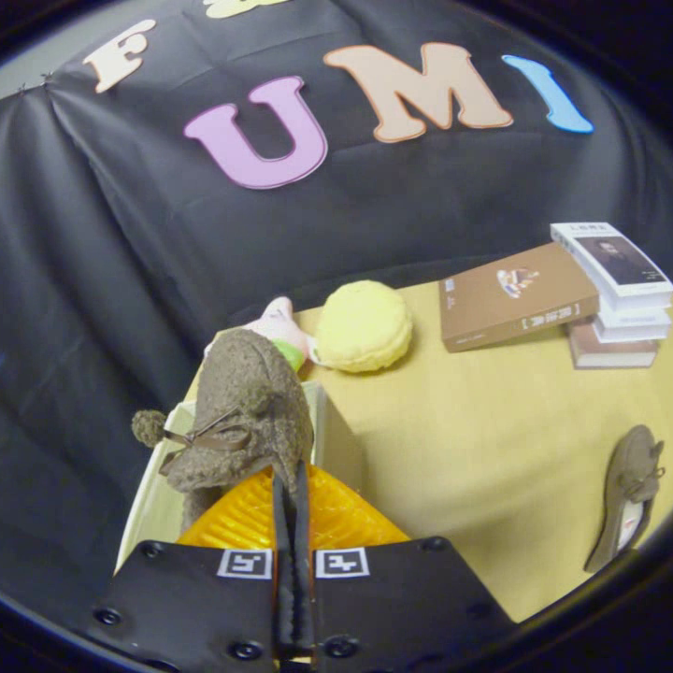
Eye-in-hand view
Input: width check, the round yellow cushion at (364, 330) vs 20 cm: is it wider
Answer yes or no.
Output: No.
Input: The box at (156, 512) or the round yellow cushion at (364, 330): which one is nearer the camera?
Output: The closer one is the box.
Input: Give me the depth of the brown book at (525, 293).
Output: I'd say 36.8 cm.
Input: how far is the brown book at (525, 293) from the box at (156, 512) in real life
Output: Just about 58.3 cm.
